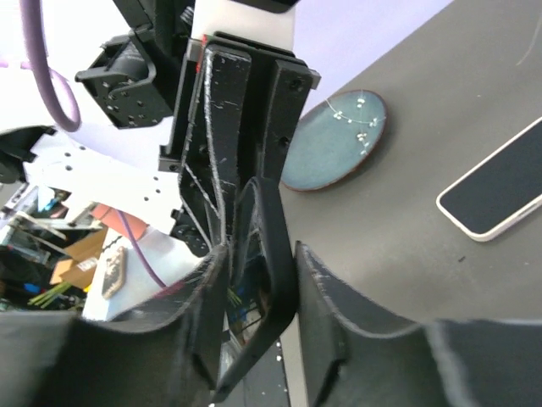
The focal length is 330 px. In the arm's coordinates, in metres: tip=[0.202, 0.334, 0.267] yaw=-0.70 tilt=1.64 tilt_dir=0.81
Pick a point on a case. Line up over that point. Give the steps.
Case: at (269, 255)
Spot straight below the gripper: (262, 251)
Error right in the image ≈ 0.006 m
Error up in the image ≈ -0.008 m
Image right, in the arm's axes = (cos(yaw), sin(yaw)) = (cos(-0.70), sin(-0.70)) = (0.765, -0.644)
Image up, in the arm's axes = (-sin(yaw), cos(yaw)) = (0.644, 0.765)
Move = error right × image right + error up × image up = 0.006 × (0.765, -0.644) + (-0.008) × (0.644, 0.765) = (-0.001, -0.010) m
Goal = tip + move = (0.202, 0.334) + (-0.001, -0.010) = (0.201, 0.324) m
Length of the move = √((-0.001)² + (-0.010)²) = 0.010 m
Lined up before the move (within 0.02 m)? 0.010 < 0.02, so yes
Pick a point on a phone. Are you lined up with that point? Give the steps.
Phone: at (500, 191)
Spot straight below the gripper: (262, 251)
Error right in the image ≈ 0.128 m
Error up in the image ≈ 0.158 m
Image right, in the arm's axes = (cos(yaw), sin(yaw)) = (cos(-0.70), sin(-0.70)) = (0.765, -0.644)
Image up, in the arm's axes = (-sin(yaw), cos(yaw)) = (0.644, 0.765)
Move = error right × image right + error up × image up = 0.128 × (0.765, -0.644) + 0.158 × (0.644, 0.765) = (0.200, 0.038) m
Goal = tip + move = (0.202, 0.334) + (0.200, 0.038) = (0.402, 0.372) m
Length of the move = √(0.200² + 0.038²) = 0.204 m
Lined up (within 0.02 m)? 0.204 ≥ 0.02, so no
